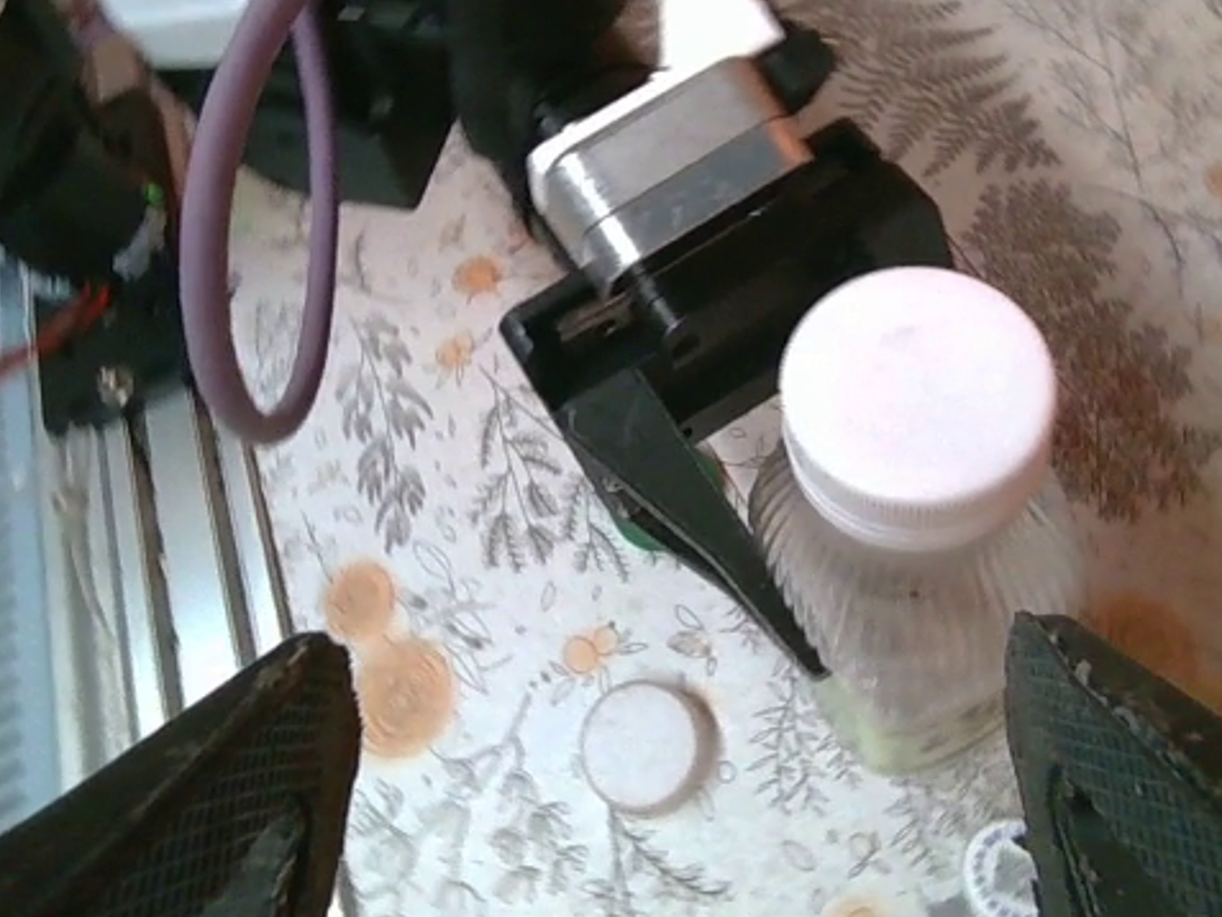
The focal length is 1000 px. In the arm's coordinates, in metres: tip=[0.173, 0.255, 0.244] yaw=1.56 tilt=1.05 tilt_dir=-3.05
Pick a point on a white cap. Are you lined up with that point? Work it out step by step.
White cap: pixel (915, 372)
Where the gripper would land if lowered straight down: (822, 874)
Error right in the image ≈ 0.029 m
Error up in the image ≈ 0.047 m
Image right, in the arm's axes = (cos(yaw), sin(yaw)) = (cos(1.56), sin(1.56)) = (0.011, 1.000)
Image up, in the arm's axes = (-sin(yaw), cos(yaw)) = (-1.000, 0.011)
Move = error right · image right + error up · image up = 0.029 · (0.011, 1.000) + 0.047 · (-1.000, 0.011) = (-0.047, 0.030) m
Target = tip + move = (0.173, 0.255) + (-0.047, 0.030) = (0.126, 0.285) m
Distance to move = √((-0.047)² + 0.030²) = 0.056 m
Lined up (within 0.02 m)? 0.056 ≥ 0.02, so no
